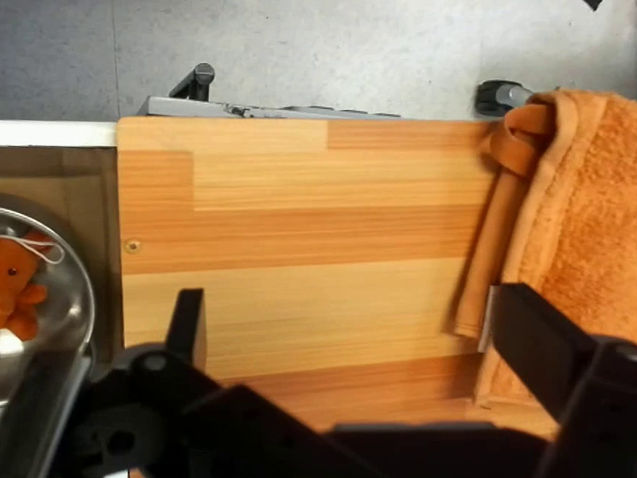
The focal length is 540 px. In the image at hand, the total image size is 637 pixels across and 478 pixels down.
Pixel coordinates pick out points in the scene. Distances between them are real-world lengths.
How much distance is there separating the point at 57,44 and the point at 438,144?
711mm

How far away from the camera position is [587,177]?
31.7cm

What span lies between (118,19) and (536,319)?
33.16 inches

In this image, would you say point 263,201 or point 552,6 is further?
point 552,6

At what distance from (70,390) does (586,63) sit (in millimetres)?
1246

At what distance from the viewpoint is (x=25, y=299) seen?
29.9cm

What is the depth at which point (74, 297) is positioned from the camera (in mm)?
314

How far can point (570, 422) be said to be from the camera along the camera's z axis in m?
0.090

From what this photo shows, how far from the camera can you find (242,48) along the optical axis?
885mm

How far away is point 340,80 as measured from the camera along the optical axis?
37.65 inches

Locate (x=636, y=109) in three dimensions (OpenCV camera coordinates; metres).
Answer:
(0.175, -0.072, 0.318)

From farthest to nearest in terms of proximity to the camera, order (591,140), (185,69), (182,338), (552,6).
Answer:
1. (552,6)
2. (185,69)
3. (591,140)
4. (182,338)

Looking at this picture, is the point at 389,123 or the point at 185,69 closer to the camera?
the point at 389,123

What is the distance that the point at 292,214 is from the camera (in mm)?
276

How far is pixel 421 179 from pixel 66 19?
716 millimetres

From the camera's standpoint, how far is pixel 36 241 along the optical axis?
0.986 feet

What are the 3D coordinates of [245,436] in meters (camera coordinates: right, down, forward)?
(-0.012, 0.032, 0.085)

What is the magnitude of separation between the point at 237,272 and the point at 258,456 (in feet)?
0.641

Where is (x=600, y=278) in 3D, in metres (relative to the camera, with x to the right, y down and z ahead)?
(0.161, 0.023, 0.327)

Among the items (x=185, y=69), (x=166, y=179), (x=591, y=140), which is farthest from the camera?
(x=185, y=69)

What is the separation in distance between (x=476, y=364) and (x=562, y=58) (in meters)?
0.970

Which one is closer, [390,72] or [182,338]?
[182,338]

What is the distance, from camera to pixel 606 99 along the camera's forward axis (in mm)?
316
